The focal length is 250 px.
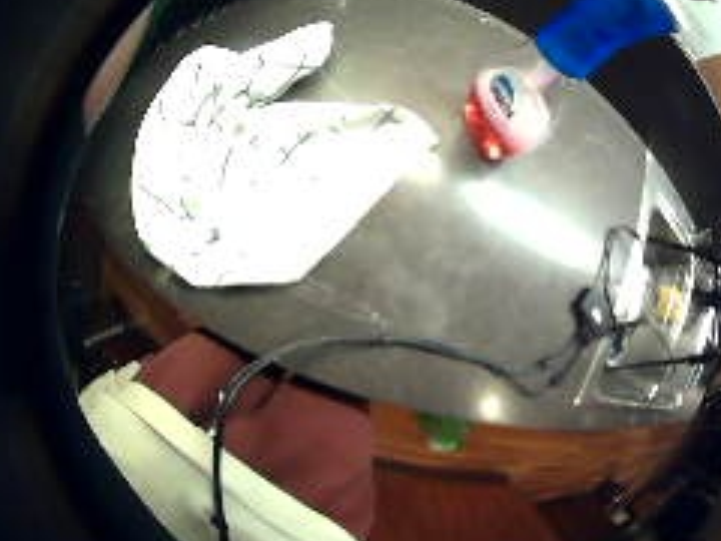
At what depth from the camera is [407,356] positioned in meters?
0.272

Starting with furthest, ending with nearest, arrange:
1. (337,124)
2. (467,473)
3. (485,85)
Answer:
(467,473) > (337,124) > (485,85)

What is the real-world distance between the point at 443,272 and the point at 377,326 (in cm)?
9.6

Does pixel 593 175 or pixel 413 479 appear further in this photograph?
pixel 413 479

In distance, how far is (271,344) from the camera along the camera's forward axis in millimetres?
287

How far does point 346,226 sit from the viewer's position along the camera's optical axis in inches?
10.29

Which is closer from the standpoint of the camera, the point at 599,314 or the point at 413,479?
the point at 599,314

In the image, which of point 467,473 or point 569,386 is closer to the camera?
point 569,386

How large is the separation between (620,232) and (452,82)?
0.354 meters

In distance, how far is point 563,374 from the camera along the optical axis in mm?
248

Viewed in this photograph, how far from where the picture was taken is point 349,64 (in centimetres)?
25.7

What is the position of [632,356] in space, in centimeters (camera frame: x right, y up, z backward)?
(49.9, -17.7, -24.1)

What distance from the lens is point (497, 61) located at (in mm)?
233

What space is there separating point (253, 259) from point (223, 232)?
5.2 cm

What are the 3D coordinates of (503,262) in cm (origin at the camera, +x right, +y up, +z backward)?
(16.5, 0.9, -25.4)

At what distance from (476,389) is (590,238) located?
271 millimetres

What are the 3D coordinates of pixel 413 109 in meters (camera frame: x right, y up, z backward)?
(0.052, 0.195, -0.253)

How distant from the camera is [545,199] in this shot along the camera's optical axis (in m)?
0.242

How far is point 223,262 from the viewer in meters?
0.270

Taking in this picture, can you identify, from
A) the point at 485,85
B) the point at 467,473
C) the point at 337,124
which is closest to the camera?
the point at 485,85

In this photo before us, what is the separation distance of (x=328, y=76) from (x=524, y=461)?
1789 millimetres

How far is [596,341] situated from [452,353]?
0.257m

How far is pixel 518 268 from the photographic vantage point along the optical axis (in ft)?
0.829
